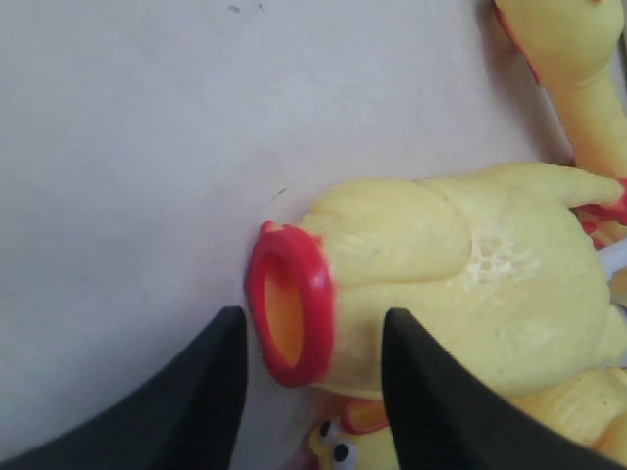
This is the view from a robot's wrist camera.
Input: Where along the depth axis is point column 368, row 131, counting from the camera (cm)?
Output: 19.4 cm.
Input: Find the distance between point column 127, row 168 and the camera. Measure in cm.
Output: 14.0 cm.
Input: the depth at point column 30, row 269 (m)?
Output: 0.130 m.
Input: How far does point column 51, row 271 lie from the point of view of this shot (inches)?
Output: 5.2 in.
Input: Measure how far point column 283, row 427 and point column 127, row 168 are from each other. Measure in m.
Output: 0.121 m.
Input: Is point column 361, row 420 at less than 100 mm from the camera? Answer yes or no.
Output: No.
